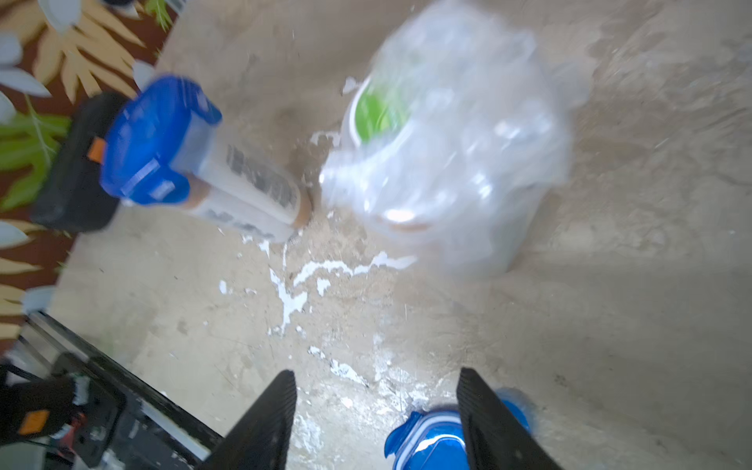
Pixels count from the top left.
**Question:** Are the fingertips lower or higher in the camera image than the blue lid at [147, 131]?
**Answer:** lower

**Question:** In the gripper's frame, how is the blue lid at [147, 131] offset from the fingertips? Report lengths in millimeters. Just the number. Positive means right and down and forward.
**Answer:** [-151, -67, 119]

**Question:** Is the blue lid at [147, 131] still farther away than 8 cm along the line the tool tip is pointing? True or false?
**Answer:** true

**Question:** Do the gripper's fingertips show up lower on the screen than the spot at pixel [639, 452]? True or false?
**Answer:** false

